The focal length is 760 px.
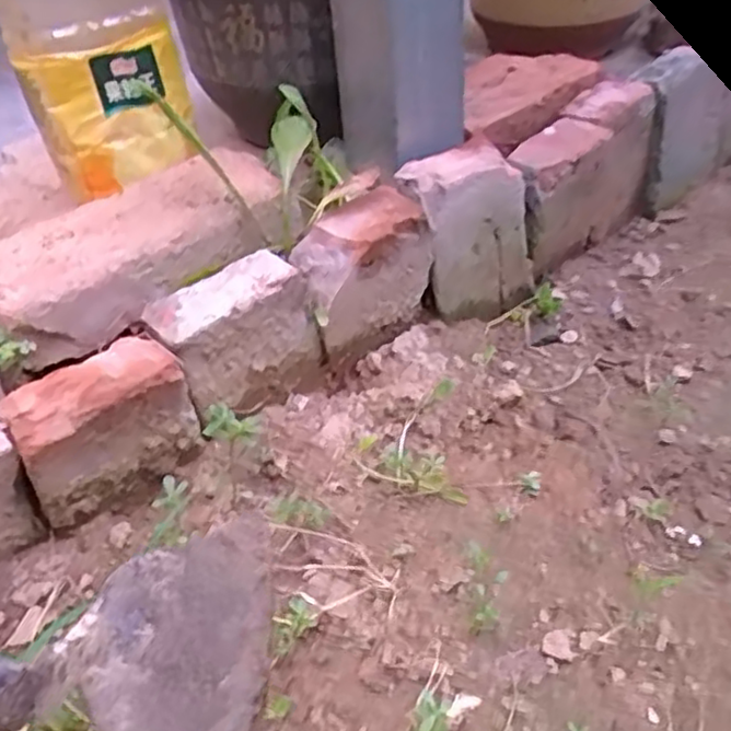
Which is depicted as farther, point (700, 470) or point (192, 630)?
point (700, 470)

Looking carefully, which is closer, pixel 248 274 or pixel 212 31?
pixel 248 274

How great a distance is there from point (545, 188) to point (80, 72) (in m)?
0.392

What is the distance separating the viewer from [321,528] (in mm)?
495

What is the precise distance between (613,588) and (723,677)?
75 millimetres

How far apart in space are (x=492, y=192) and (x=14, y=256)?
37.1 centimetres

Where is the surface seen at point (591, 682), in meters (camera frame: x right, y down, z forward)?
(0.125, 0.176, 0.422)

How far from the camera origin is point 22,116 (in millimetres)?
2046

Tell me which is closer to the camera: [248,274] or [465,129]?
[248,274]

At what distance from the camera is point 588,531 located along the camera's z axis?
49.8 centimetres

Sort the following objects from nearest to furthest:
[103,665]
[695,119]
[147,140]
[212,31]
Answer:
[103,665] < [147,140] < [212,31] < [695,119]

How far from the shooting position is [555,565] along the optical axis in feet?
1.575

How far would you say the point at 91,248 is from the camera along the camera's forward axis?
557 millimetres

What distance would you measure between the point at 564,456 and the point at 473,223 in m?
0.203

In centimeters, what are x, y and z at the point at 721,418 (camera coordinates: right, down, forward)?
(27.6, 4.1, 59.1)

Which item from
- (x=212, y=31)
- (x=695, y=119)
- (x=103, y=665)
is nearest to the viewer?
(x=103, y=665)

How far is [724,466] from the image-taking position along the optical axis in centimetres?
55.7

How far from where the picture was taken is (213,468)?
0.554 metres

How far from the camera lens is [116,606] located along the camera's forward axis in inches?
9.22

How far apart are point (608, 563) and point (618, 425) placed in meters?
0.124

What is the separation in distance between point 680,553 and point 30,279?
1.561 ft

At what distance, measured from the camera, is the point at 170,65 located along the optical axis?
2.081 feet

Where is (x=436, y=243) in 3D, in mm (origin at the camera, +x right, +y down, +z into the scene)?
(56, -97, 608)
